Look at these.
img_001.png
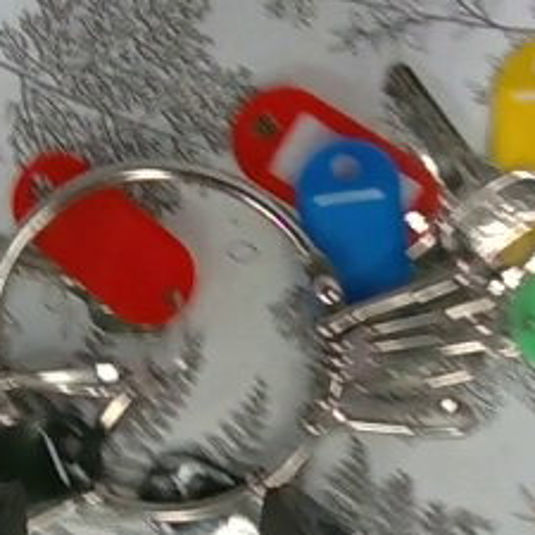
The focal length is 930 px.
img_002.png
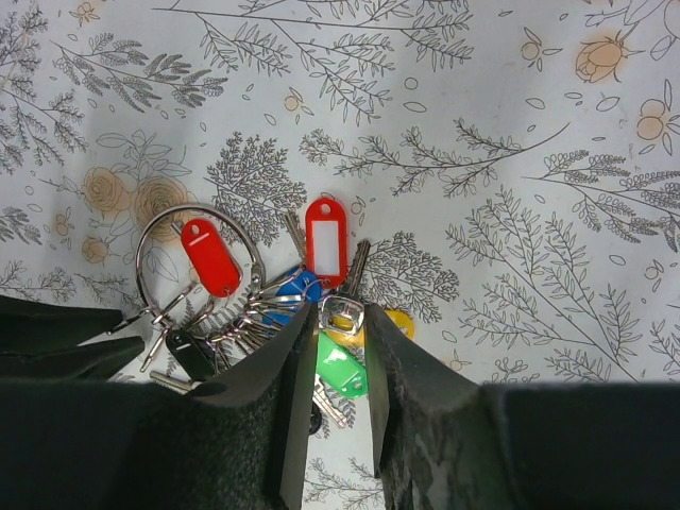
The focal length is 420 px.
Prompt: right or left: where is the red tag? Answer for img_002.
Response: left

